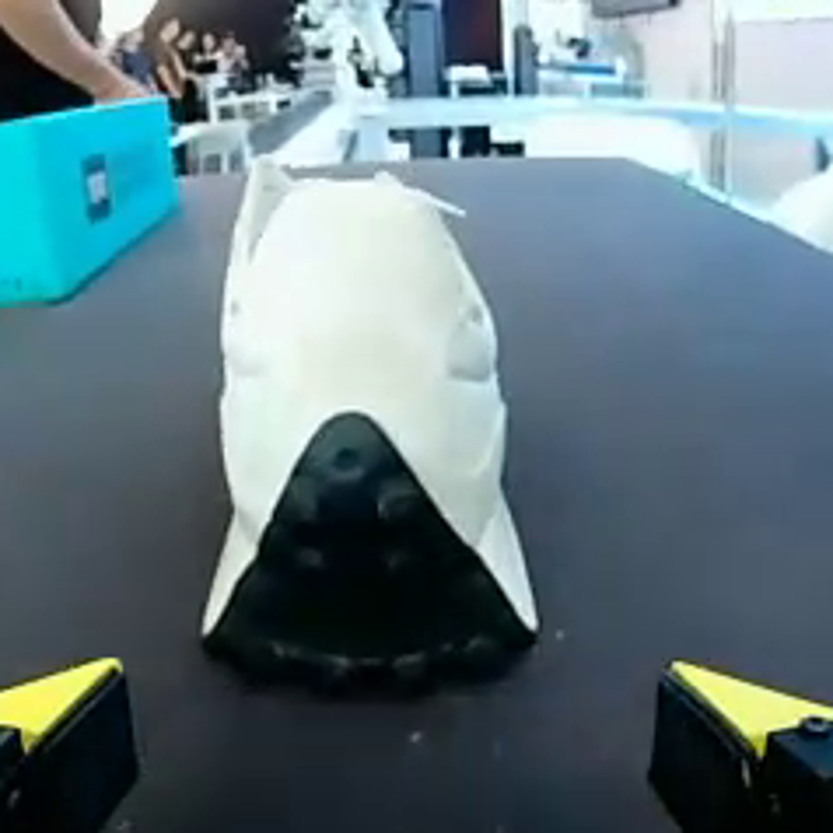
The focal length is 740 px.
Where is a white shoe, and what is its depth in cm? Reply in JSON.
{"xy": [376, 561], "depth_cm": 16.1}
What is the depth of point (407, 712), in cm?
17.6
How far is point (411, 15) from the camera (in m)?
3.29
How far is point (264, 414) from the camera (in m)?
0.17
